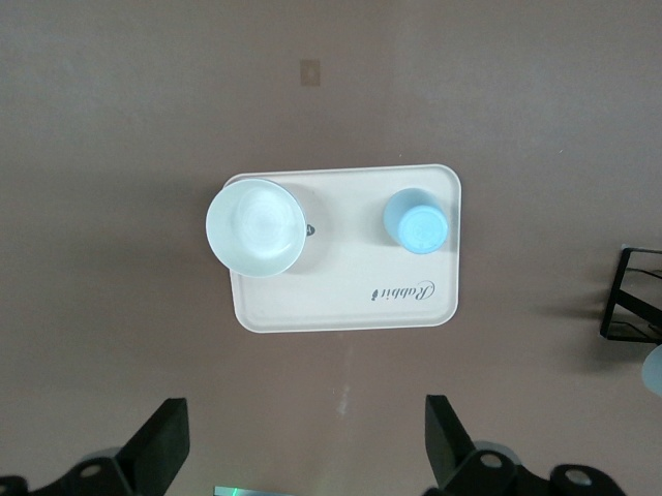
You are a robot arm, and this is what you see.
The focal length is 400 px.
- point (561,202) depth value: 20.4 inches
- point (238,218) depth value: 20.4 inches
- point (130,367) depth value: 23.4 inches
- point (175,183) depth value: 20.6 inches
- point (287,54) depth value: 18.9 inches
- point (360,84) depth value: 19.2 inches
